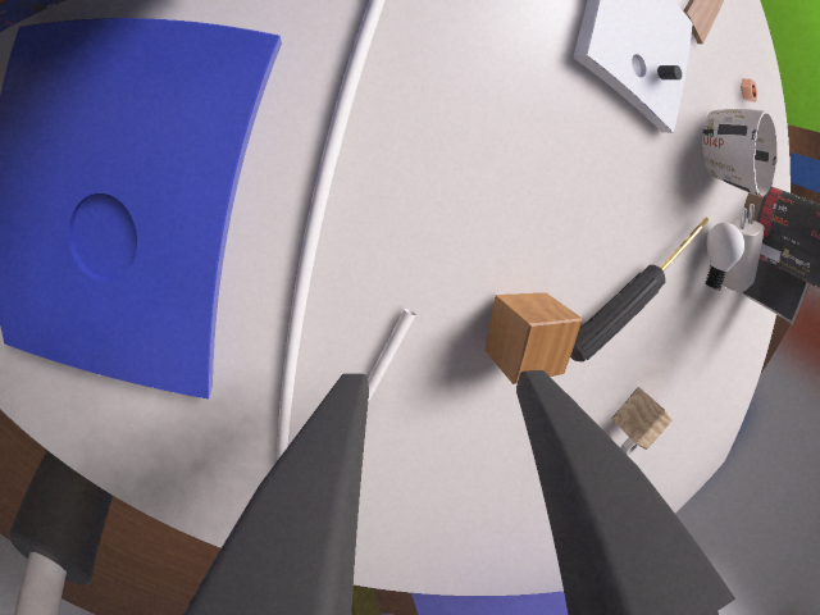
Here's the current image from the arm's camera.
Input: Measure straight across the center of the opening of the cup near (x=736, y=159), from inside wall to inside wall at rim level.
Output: 5cm.
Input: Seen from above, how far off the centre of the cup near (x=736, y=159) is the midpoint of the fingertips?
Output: 23cm.
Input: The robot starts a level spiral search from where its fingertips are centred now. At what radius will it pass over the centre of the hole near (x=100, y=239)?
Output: 11cm.
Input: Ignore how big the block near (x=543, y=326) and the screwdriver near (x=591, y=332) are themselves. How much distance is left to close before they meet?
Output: 2cm.
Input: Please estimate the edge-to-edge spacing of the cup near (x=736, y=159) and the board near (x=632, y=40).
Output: 4cm.
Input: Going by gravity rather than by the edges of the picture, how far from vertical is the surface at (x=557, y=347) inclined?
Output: 90 deg.
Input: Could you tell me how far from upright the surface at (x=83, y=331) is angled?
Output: 90 deg.
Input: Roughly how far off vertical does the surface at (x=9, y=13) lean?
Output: 0 deg.
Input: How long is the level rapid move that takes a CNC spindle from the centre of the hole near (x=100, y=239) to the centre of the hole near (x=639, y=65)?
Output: 22cm.
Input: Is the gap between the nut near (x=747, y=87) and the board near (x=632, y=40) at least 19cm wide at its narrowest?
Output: No.
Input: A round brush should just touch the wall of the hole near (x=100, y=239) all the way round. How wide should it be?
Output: 3cm.
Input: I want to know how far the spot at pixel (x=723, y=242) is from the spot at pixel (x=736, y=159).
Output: 6cm.
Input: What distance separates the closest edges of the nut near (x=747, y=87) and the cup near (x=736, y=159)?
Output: 4cm.
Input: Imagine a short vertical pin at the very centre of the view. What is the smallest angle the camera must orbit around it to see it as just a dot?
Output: 31 deg.
